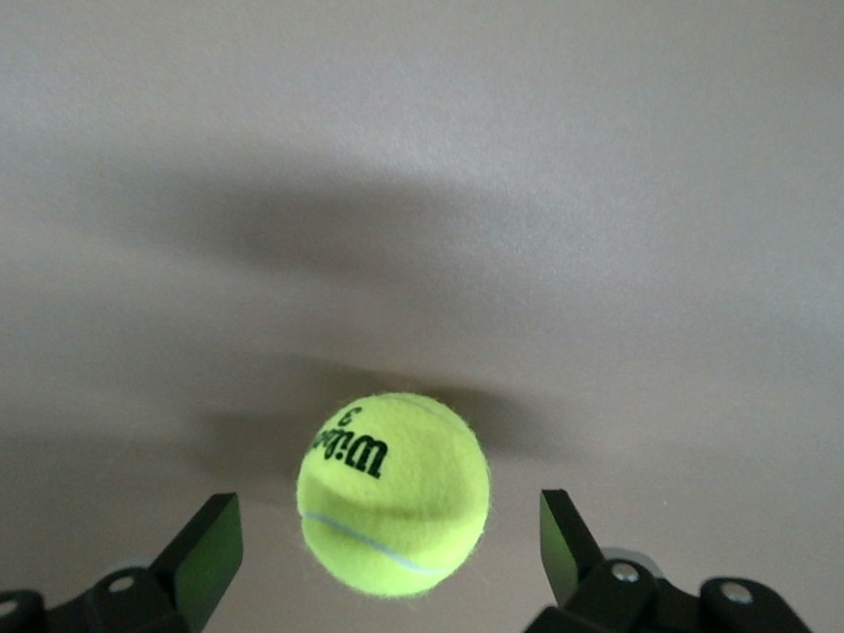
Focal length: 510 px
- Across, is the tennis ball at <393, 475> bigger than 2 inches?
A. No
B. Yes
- B. Yes
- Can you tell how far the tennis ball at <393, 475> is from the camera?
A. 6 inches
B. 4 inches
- A. 6 inches
